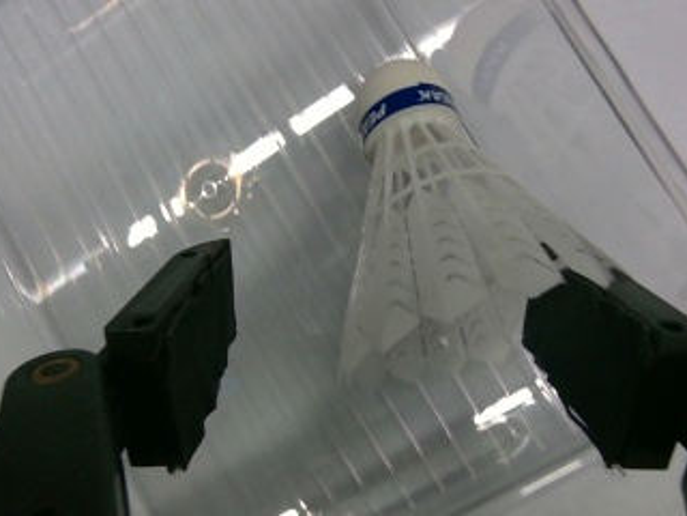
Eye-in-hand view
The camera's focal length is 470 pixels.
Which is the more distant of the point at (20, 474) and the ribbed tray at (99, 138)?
The ribbed tray at (99, 138).
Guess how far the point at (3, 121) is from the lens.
15.6 centimetres.
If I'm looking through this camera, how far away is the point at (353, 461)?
14.3 centimetres.
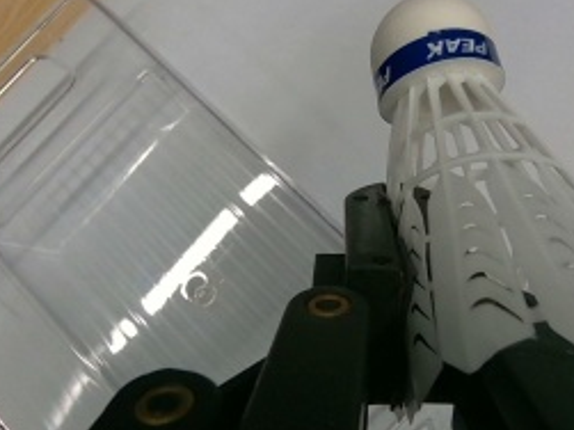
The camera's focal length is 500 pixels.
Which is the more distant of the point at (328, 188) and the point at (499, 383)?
The point at (328, 188).
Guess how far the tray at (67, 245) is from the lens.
30.7 centimetres.
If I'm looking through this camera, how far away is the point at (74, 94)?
32.1 centimetres.
